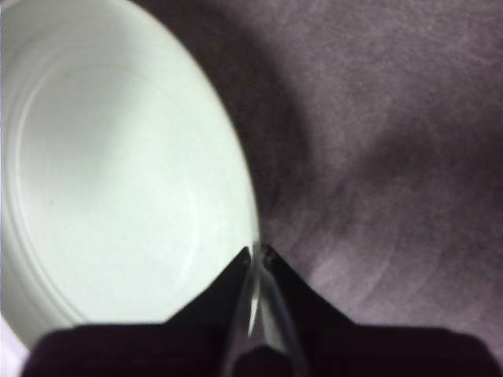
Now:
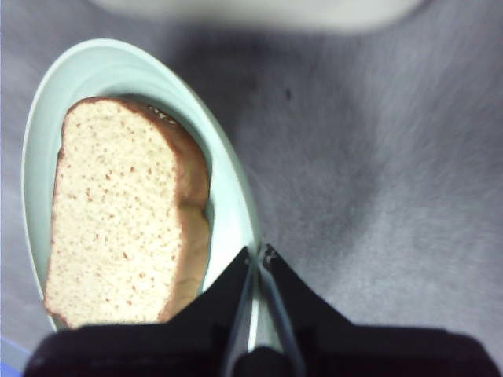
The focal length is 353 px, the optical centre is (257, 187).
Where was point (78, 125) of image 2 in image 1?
out of view
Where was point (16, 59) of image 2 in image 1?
out of view
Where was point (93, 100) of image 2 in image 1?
out of view
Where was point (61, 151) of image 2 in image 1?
out of view
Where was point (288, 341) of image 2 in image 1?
on the gripper
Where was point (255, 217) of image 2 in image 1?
moved
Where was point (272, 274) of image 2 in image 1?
on the gripper
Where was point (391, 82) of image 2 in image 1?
out of view
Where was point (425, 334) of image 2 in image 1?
on the gripper
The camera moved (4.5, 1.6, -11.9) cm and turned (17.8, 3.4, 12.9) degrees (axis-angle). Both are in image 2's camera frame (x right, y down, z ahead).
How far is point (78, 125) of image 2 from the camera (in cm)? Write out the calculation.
Match in image 1: out of view, so can't triangulate
Depth by eye ≈ 17.7 cm
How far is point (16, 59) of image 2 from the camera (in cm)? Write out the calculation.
Match in image 1: out of view, so can't triangulate
Depth by eye ≈ 33.0 cm
